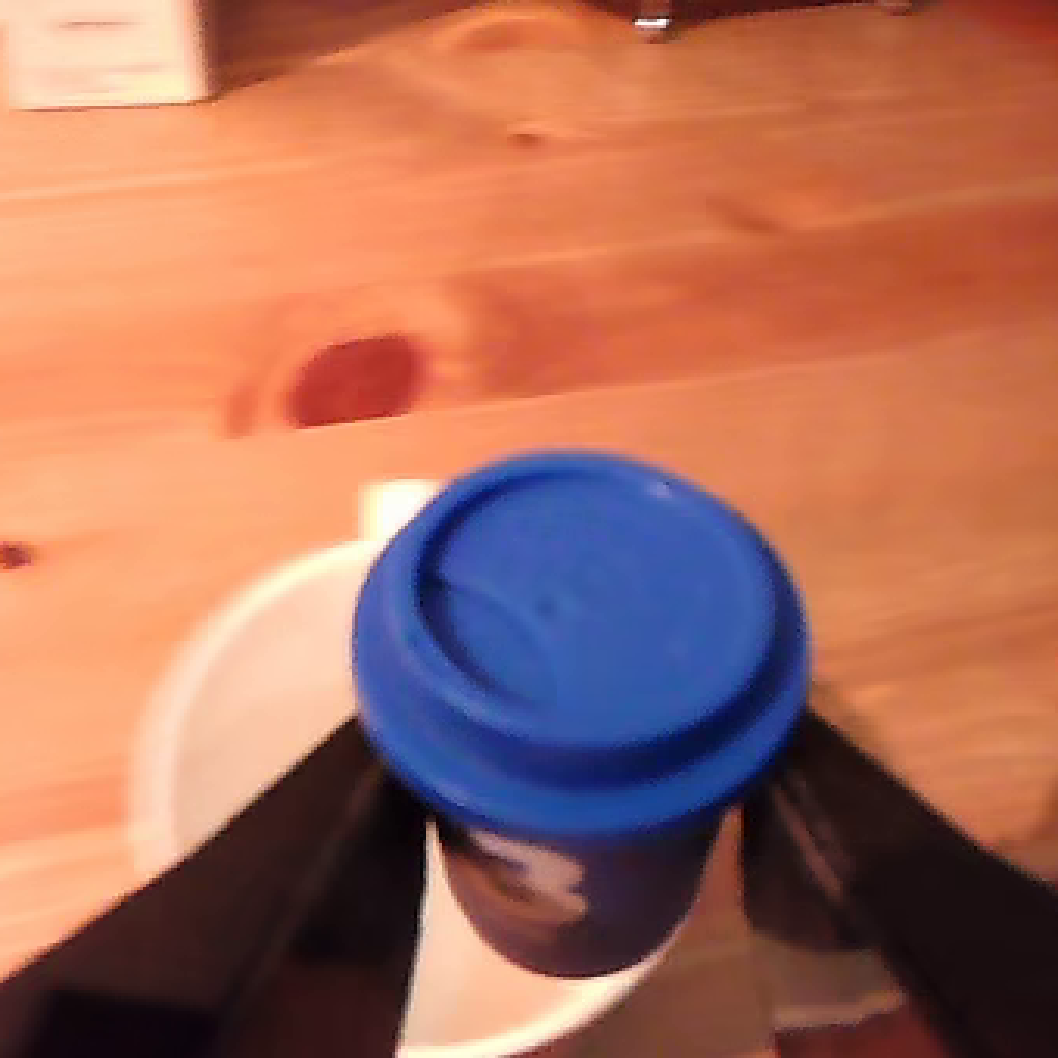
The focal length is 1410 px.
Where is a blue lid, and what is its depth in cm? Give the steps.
Location: (580, 639)
Edges: (356, 647), (804, 647)
Span in pixels = 804 - 356 = 448 px
Physical span: about 3.4 cm
Depth = focal length * physical span / span in pixels = 1410 * 3.4 / 448 = 10.7 cm
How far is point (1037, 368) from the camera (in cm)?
36.9
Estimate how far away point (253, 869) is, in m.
0.094
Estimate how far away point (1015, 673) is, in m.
0.312
